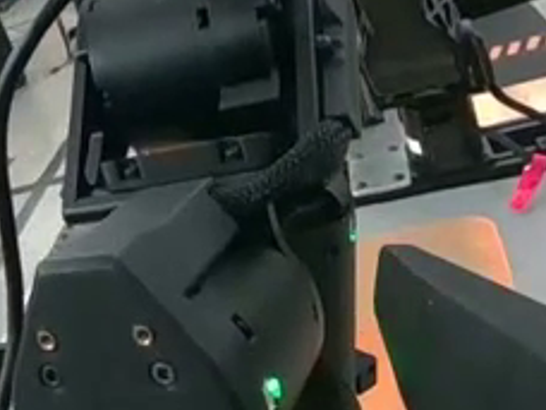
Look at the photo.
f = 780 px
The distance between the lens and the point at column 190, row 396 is 0.154 m.
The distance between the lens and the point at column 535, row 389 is 0.081 m.
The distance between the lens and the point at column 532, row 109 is 0.682 m.
